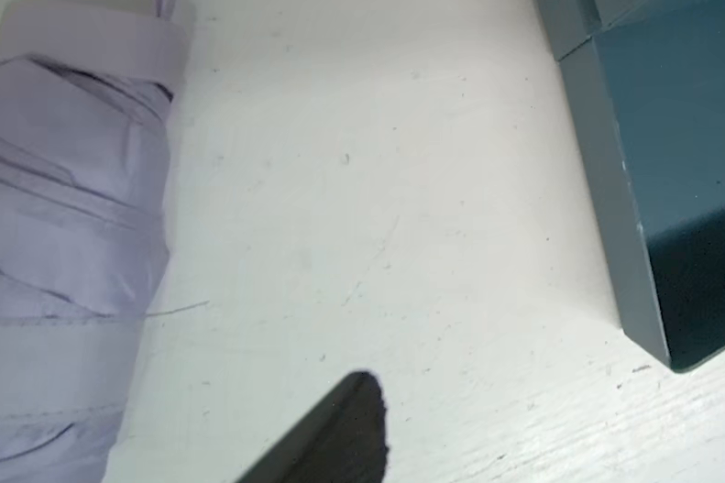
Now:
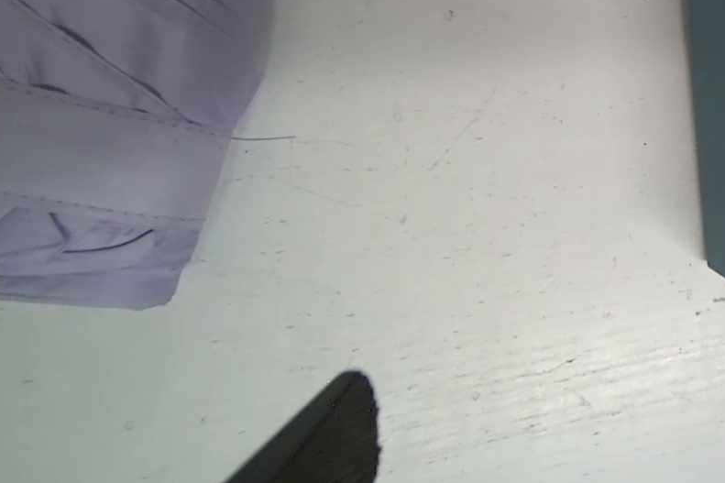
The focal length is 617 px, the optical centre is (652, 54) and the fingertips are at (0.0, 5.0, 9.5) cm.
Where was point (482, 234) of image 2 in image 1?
[401, 355]
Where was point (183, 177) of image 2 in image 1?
[100, 367]
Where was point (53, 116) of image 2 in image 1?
out of view
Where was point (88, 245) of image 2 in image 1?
[12, 451]
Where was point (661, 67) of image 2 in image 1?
[555, 164]
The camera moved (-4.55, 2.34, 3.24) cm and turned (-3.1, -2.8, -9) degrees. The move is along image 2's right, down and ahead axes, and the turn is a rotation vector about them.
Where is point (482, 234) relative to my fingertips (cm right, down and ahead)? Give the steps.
Match in image 1: (401, 355)
Lens distortion: small
Corrected for the turn = (401, 355) rotated by (3.1, 2.8, 9) degrees = (401, 271)
Parallax in x = 401 - 482 = -81 px
Pixels from centre = 401 - 652 = -251 px
Depth = (focal length * move right - pixels from centre * move ahead) / parallax = (617 * (-4.55) - (-251) * 3.24) / (-81) = (-2807.35 - (-813.24)) / (-81) = -1994.11 / (-81) = 24.6 cm
Right of the camera ≈ -6.8 cm
Down from the camera ≈ 6.7 cm
Offset = (right, down, depth) - fingertips = (-6.8, 6.7, 24.6) - (0.0, 5.0, 9.5) = (-6.8, 1.7, 15.1) cm
Between the fingers? no
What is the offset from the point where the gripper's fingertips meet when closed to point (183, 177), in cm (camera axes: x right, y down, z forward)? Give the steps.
Match in image 1: (100, 367)
Lens distortion: small
Corrected for the turn = (100, 367) rotated by (3.1, 2.8, 9) degrees = (126, 233)
Parallax in x = 126 - 183 = -57 px
Pixels from centre = 126 - 652 = -526 px
Depth = (focal length * move right - pixels from centre * move ahead) / parallax = (617 * (-4.55) - (-526) * 3.24) / (-57) = (-2807.35 - (-1704.24)) / (-57) = -1103.11 / (-57) = 19.4 cm
Right of the camera ≈ -14.7 cm
Down from the camera ≈ 3.6 cm
Offset = (right, down, depth) - fingertips = (-14.7, 3.6, 19.4) - (0.0, 5.0, 9.5) = (-14.7, -1.4, 9.9) cm
Between the fingers? no
